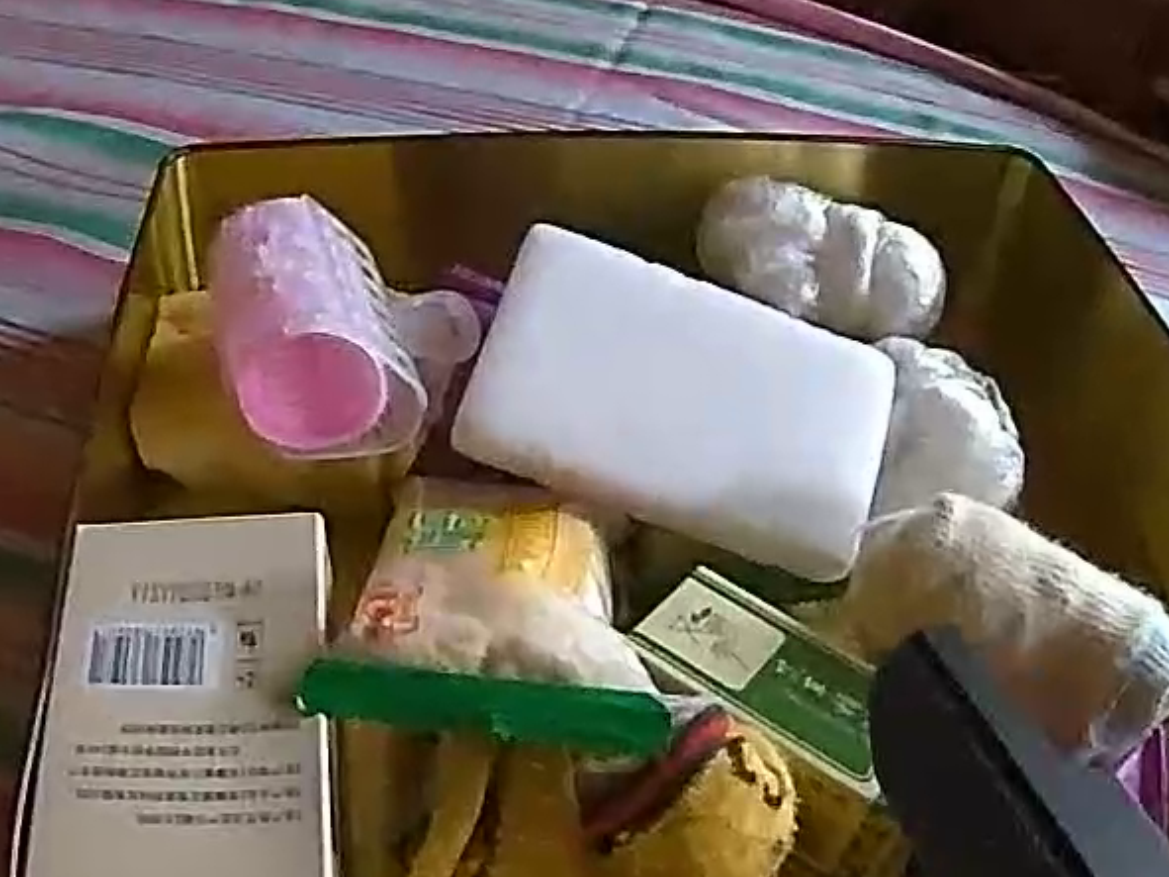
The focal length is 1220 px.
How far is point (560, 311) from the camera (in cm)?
27.4
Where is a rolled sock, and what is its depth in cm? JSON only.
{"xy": [1033, 618], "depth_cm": 21.4}
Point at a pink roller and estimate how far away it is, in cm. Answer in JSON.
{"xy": [311, 341], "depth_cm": 25.1}
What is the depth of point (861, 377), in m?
0.274
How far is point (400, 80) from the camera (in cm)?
48.2
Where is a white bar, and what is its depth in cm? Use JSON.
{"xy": [677, 400], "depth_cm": 26.6}
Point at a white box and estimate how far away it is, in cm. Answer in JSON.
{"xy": [182, 786], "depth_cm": 18.5}
